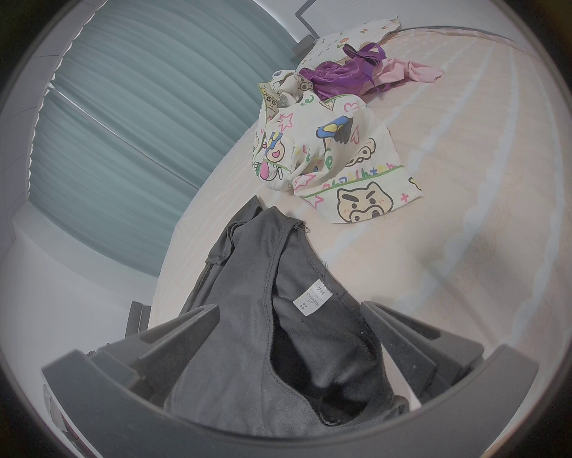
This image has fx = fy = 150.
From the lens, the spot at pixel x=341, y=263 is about 134 mm away.
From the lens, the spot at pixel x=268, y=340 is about 121 mm away.
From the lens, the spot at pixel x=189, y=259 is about 453 mm away.
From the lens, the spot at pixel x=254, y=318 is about 158 mm away.
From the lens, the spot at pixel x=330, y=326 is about 106 mm away.
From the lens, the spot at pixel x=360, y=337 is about 88 mm away.
